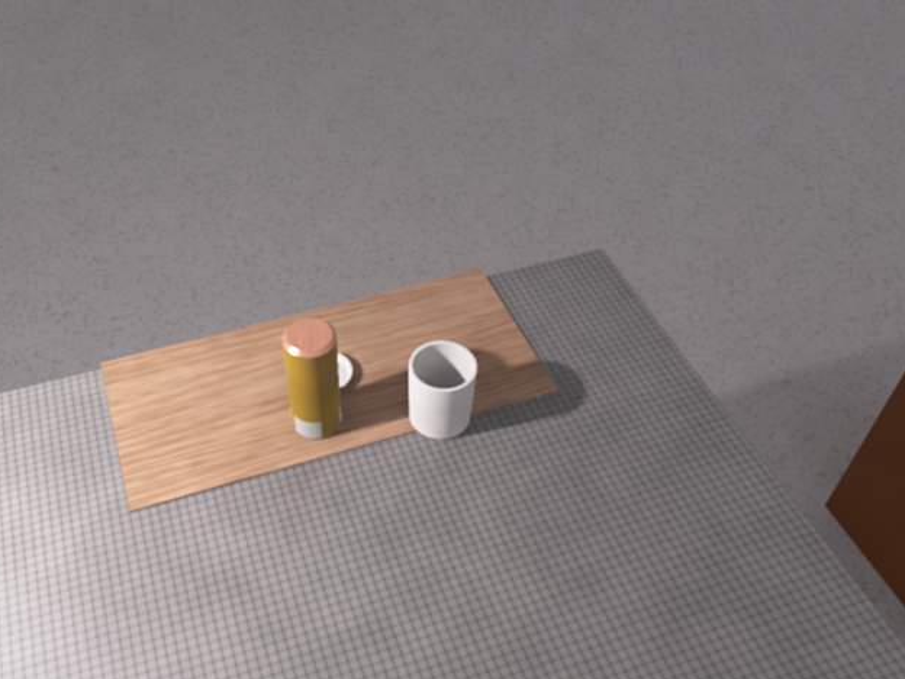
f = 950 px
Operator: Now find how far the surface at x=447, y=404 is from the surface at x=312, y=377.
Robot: ~14.0 centimeters.
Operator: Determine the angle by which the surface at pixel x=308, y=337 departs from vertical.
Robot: ~90 deg.
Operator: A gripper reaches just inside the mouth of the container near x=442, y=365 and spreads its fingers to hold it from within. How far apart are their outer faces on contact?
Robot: ~6.2 centimeters.
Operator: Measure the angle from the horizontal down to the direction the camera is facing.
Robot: ~46 deg.
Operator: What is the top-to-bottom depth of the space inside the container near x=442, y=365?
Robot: ~7.4 centimeters.
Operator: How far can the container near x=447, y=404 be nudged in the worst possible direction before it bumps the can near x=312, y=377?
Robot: ~7.1 centimeters.
